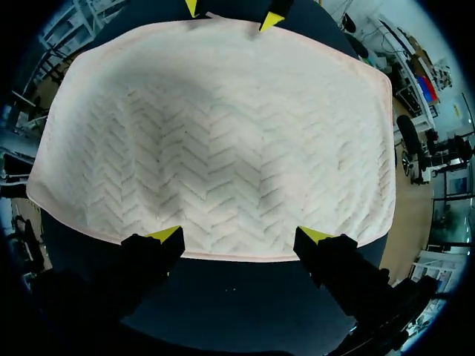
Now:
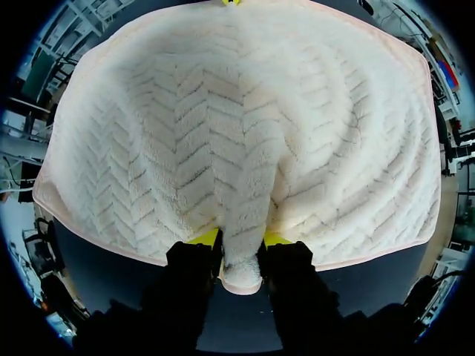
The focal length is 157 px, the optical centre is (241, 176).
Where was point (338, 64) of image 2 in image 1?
[292, 93]
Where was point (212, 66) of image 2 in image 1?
[191, 94]
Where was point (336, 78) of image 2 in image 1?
[288, 106]
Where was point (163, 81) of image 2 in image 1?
[152, 102]
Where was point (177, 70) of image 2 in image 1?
[164, 93]
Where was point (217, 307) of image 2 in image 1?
[190, 284]
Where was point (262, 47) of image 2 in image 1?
[231, 78]
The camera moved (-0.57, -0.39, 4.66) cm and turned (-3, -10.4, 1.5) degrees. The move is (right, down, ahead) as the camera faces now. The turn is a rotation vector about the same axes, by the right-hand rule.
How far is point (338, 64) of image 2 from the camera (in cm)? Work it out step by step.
In image 1: (292, 93)
Lens distortion: too large to triangulate
Depth by eye ≈ 10.5 cm
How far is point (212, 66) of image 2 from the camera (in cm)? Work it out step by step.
In image 1: (191, 94)
Lens distortion: too large to triangulate
Depth by eye ≈ 11.3 cm
